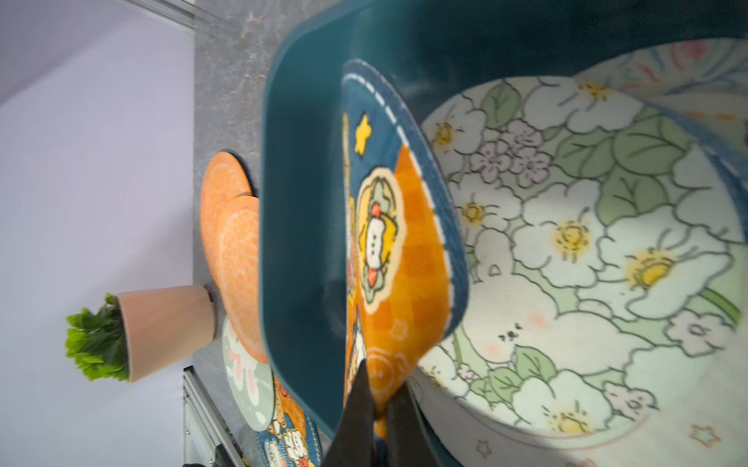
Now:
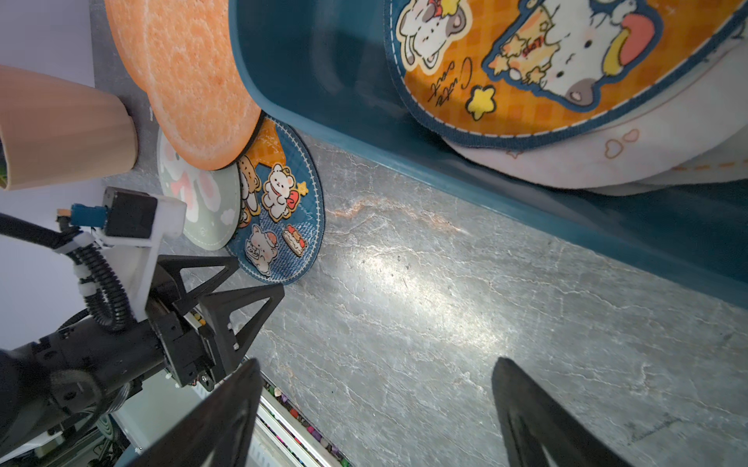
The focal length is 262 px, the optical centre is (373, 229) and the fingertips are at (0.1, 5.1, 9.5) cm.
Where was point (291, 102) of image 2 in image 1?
[298, 378]
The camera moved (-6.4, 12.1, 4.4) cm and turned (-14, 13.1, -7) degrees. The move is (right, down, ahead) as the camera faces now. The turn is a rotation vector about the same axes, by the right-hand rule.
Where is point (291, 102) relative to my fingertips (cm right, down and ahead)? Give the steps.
In image 1: (298, 378)
Lens distortion: small, but non-square pixels can throw off triangulation
Depth by eye ≈ 16.2 cm
Right of the camera ≈ -5.1 cm
Down from the camera ≈ -7.3 cm
Offset = (right, down, depth) − fingertips = (-5.1, -7.3, 16.2) − (0.1, 5.1, 9.5) = (-5.2, -12.4, 6.7) cm
If I closed now, would that point be between the fingertips? no
